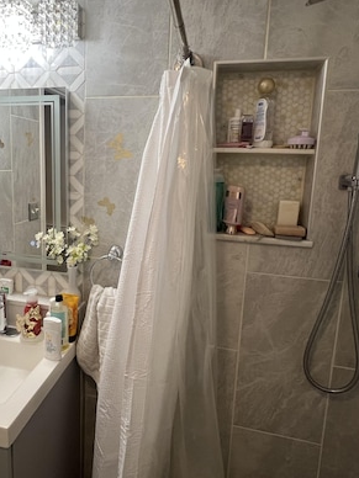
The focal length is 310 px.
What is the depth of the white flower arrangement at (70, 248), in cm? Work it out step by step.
Opposite edges: (36, 245), (98, 238)
True size ≈ 24.9 cm
Apparent size = √((98 - 36)² + (245 - 238)²) = 62 px
Distance from the camera = focal length · true size / apparent size = 310 · 24.9 / 62 = 124.5 cm
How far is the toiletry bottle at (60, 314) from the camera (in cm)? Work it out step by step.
Opposite edges: (51, 301), (69, 344)
True size ≈ 17.2 cm
Apparent size = √((69 - 51)² + (344 - 301)²) = 47 px
Distance from the camera = focal length · true size / apparent size = 310 · 17.2 / 47 = 113.4 cm
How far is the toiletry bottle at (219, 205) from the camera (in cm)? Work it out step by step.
Opposite edges: (220, 171), (220, 231)
True size ≈ 21.8 cm
Apparent size = 231 - 171 = 60 px
Distance from the camera = focal length · true size / apparent size = 310 · 21.8 / 60 = 112.6 cm
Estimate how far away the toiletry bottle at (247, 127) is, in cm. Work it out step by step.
Opposite edges: (248, 114), (246, 142)
True size ≈ 9.8 cm
Apparent size = √((248 - 246)² + (142 - 114)²) = 28 px
Distance from the camera = focal length · true size / apparent size = 310 · 9.8 / 28 = 108.5 cm
